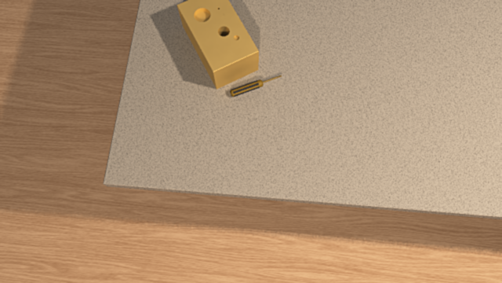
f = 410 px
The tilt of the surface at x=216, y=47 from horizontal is 0°.
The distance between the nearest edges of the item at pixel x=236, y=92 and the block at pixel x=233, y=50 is 1.9 cm.
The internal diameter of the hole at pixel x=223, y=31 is 2.4 cm.
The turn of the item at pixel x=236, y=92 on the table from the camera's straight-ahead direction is 70°.
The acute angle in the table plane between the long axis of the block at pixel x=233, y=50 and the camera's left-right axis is 63°.
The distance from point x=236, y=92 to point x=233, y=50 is 8.8 cm.
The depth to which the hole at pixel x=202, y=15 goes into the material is 1.2 cm.
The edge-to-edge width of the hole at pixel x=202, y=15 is 3.4 cm.
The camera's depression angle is 72°.
